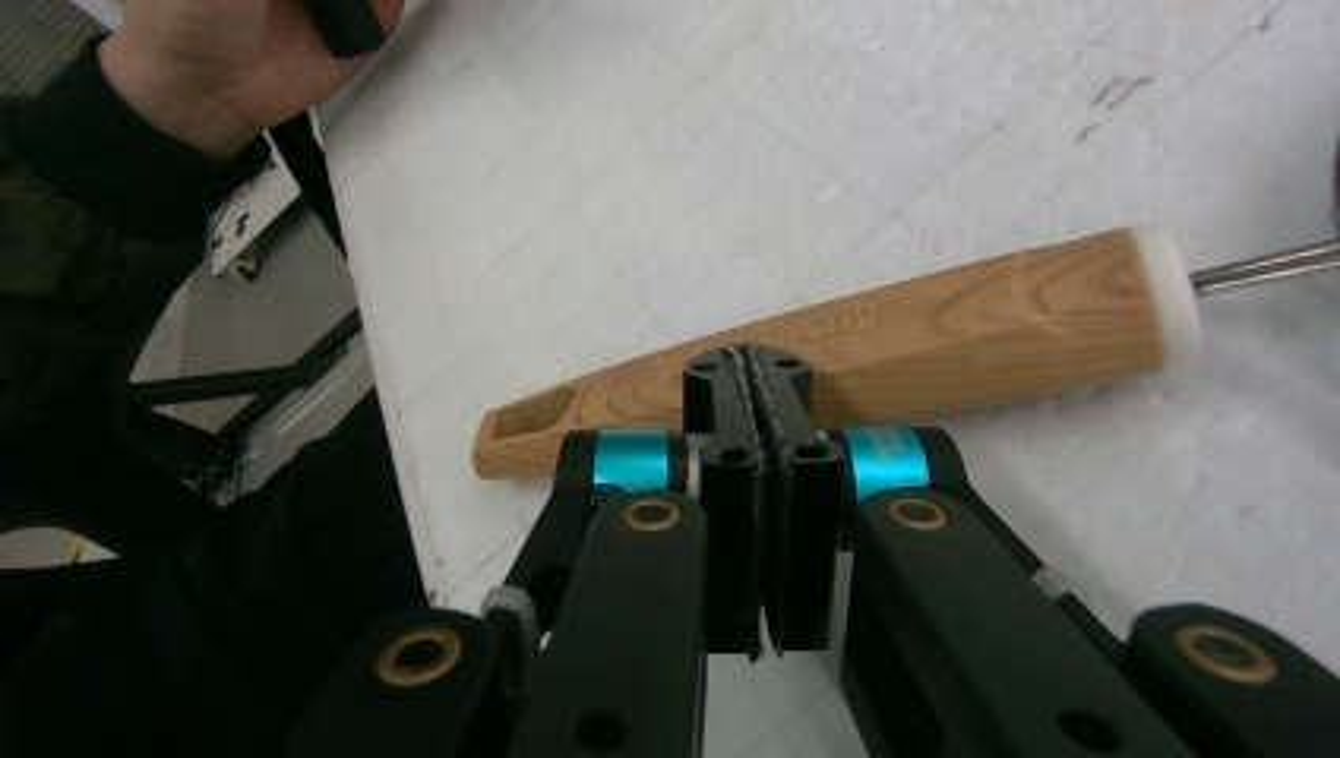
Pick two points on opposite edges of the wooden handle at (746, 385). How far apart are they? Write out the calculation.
True size ≈ 11.7 cm
Opposite edges: (476, 445), (1190, 289)
Size in pixels = sqrt((1190 - 476)^2 + (445 - 289)^2) = 731 px
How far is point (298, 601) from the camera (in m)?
0.281
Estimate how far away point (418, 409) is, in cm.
17.9
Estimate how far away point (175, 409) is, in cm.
148.7
